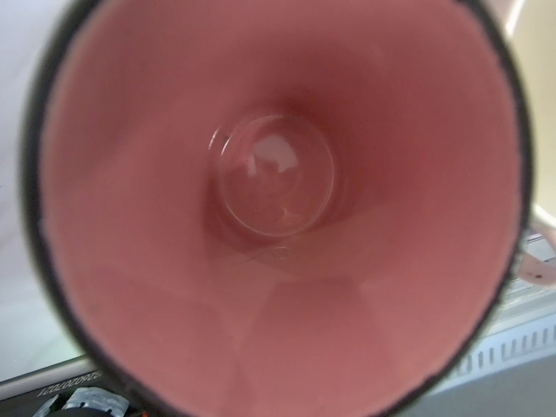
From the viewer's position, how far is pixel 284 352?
0.207 ft

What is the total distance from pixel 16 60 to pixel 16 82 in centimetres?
1.1

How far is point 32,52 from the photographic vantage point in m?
0.136

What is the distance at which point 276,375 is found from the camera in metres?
0.057

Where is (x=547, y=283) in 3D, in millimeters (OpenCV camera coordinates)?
(111, 29, 90)

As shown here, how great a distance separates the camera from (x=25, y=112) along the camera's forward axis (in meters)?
0.140

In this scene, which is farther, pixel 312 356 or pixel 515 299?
pixel 515 299

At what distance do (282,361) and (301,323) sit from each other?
0.014 meters

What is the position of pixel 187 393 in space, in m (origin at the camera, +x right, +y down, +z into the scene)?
(-0.018, 0.035, 0.049)

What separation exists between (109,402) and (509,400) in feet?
1.109

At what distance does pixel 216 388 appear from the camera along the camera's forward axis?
0.171 feet

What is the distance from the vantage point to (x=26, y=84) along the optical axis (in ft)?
0.457

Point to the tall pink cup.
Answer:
[272, 202]

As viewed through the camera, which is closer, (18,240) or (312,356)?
(312,356)

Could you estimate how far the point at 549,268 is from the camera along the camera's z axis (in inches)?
3.53

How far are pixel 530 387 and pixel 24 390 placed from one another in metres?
0.416

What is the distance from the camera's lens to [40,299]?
0.530ft

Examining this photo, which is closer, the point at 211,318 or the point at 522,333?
the point at 211,318
